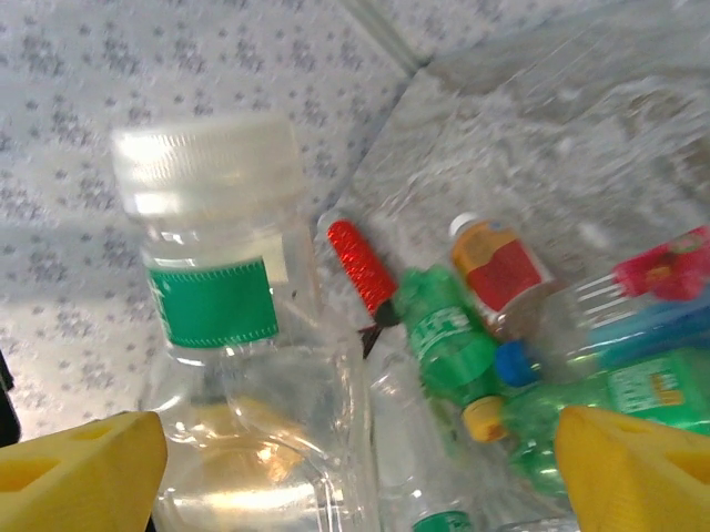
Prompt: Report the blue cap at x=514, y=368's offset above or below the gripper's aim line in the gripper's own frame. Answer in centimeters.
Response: 11.1 down

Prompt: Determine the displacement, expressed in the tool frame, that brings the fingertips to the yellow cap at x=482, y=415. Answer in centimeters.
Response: 8.1 to the right, 13.6 down, 14.4 forward

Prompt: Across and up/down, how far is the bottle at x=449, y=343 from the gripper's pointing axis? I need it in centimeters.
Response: 6.7 to the right, 11.2 down

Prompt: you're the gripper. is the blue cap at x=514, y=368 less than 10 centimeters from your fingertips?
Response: No

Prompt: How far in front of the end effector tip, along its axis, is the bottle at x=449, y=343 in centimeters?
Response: 19.1

